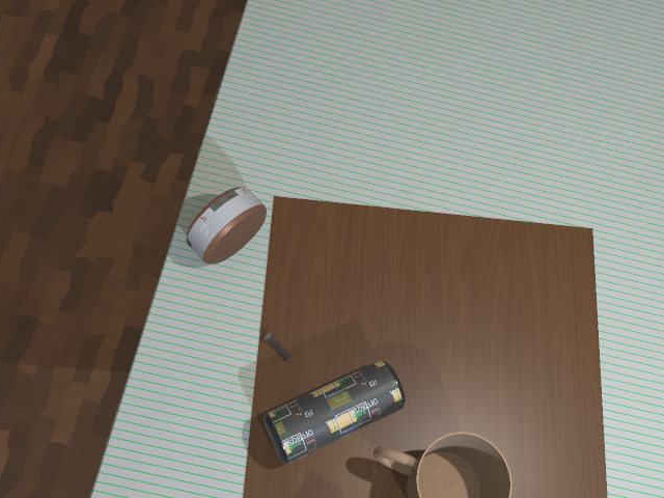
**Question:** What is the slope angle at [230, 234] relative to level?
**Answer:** 89 deg.

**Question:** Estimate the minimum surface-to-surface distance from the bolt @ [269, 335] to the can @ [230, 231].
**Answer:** 0.091 m.

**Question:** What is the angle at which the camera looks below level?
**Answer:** 68 deg.

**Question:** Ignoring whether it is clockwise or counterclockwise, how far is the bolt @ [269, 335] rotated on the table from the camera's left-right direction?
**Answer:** 45 deg.

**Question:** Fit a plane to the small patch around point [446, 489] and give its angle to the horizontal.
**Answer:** 0 deg.

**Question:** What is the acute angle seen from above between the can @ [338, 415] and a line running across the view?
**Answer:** 26 deg.

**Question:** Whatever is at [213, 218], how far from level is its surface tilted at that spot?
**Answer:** 21 deg.

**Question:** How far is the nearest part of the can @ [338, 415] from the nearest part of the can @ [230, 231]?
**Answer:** 0.164 m.

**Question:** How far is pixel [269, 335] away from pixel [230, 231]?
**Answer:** 0.116 m.

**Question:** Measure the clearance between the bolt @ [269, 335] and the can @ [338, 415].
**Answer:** 0.046 m.

